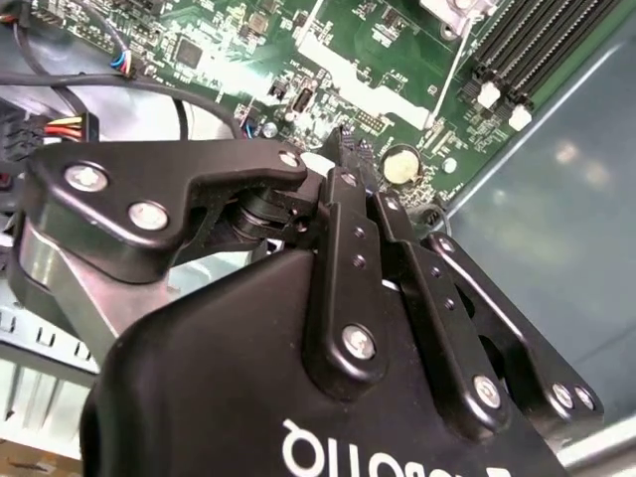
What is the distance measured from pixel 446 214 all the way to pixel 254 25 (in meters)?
0.144

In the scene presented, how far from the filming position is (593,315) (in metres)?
0.269

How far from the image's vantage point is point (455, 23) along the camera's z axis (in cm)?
17.6

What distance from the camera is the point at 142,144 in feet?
0.291

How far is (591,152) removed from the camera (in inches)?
7.55

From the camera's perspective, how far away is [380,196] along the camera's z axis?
13.6 cm

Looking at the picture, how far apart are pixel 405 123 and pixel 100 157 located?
163 millimetres

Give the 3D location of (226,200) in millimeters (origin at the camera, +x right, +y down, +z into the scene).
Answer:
(-24, -10, 104)

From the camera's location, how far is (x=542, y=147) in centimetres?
19.4

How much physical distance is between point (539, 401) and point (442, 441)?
36 mm

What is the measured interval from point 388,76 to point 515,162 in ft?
0.263

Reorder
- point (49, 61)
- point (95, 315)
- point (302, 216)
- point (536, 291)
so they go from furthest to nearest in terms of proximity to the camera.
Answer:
point (536, 291), point (49, 61), point (302, 216), point (95, 315)

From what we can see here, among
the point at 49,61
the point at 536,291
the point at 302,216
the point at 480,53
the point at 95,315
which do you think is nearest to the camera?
the point at 95,315

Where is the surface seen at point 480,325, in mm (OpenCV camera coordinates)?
(47, 25, 111)

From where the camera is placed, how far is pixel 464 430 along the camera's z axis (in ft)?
0.233

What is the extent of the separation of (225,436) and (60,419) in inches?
20.59

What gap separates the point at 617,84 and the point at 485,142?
2.38 inches

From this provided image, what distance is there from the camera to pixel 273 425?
5.7 cm

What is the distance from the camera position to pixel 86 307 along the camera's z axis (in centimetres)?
7.0

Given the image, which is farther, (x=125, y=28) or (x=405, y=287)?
(x=125, y=28)

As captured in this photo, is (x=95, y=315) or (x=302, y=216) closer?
(x=95, y=315)

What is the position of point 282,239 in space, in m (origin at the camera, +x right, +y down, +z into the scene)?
(-0.010, 0.001, 0.121)

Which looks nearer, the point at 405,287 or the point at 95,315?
the point at 95,315
